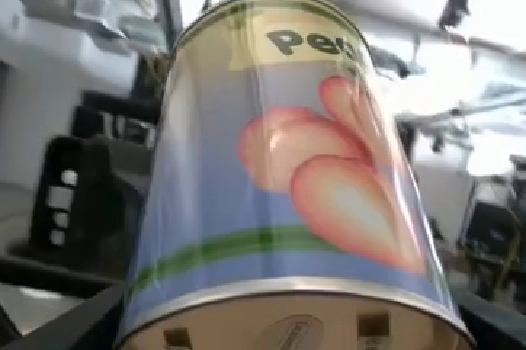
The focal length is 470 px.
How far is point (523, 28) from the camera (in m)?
3.978
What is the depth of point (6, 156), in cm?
485.7
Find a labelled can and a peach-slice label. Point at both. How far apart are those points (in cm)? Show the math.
Labelled can: at (295, 340), depth ≈ 8.6 cm
Peach-slice label: at (345, 196), depth ≈ 8.3 cm
Difference across the image ≈ 2.7 cm
Depth difference = 8.6 - 8.3 = 0.3 cm
Distance = √(difference across the image² + depth difference²) = √(2.7² + 0.3²) = 2.7 cm
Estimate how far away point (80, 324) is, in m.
0.081
